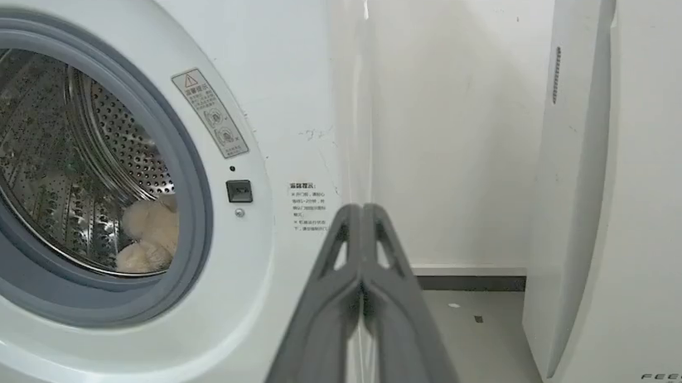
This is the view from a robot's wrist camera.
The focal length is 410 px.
### how far away is the plush toy @ [151, 234] from the camera in this shot
I need it in inches. Answer in JSON.
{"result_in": 24.7}

### how far away is the point at [176, 133] from the camera in this shot
I need it in inches. Answer in JSON.
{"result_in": 14.6}

### how far away is the point at [476, 377] from the camera in this shot
I need it in inches. Answer in JSON.
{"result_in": 29.4}

### how far away is the point at [645, 345] from the camera in this shot
I need it in inches. Answer in JSON.
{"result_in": 22.3}

